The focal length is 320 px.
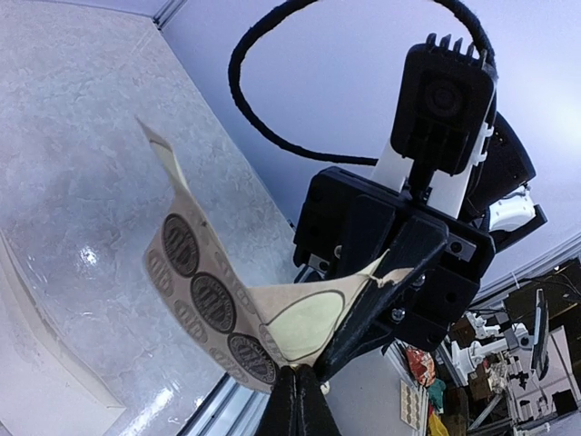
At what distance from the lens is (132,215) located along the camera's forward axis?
378 millimetres

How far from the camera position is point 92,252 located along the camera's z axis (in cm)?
30.8

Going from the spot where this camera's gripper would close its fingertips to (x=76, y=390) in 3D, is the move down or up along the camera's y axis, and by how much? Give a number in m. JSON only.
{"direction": "down", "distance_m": 0.109}

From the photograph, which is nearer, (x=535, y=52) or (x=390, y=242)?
(x=390, y=242)

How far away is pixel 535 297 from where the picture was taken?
57.4 cm

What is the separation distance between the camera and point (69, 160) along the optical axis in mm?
329

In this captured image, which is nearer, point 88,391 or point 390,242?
point 390,242

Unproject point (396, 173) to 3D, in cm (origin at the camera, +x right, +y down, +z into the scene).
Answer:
(5.2, -2.3, 15.3)

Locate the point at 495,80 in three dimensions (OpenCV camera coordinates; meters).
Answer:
(0.073, -0.050, 0.092)

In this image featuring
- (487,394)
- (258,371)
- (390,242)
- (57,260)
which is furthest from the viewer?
(487,394)

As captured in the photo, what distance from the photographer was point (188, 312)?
0.397ft

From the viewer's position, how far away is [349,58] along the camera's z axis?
60.1 centimetres

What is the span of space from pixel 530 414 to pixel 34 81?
4.30 meters

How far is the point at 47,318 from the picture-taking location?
234 millimetres

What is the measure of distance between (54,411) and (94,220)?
21.8cm

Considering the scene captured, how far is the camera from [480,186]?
195 mm

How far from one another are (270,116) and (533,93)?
0.58 metres

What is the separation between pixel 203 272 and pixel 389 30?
638 millimetres

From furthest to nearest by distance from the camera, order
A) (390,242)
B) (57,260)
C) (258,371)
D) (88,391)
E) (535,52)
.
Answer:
(535,52) → (57,260) → (88,391) → (390,242) → (258,371)

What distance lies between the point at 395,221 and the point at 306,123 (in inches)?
23.04

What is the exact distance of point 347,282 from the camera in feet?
0.33

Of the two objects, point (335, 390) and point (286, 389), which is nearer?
point (286, 389)

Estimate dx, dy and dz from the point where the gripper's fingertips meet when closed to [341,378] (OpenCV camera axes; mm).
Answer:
(93, 247, 451)

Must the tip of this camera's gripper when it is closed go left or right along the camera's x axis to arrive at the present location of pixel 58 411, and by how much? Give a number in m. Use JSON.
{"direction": "left", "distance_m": 0.209}

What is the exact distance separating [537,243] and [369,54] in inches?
21.69

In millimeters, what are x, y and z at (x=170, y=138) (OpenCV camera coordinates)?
(-205, -135, 505)

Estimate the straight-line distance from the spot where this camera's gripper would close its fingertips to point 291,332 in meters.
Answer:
0.02
